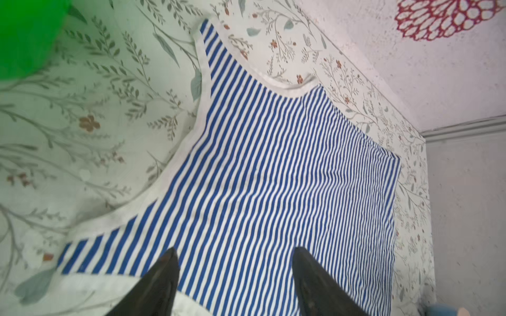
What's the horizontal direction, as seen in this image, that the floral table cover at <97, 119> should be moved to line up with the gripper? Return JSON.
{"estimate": "right"}
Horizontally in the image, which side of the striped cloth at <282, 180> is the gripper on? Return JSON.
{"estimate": "left"}
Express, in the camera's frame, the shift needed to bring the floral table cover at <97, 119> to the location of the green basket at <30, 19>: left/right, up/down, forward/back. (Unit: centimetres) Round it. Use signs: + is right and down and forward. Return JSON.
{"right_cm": -1, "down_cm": -6, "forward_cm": -4}
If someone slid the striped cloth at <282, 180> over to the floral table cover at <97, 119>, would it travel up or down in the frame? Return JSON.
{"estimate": "up"}
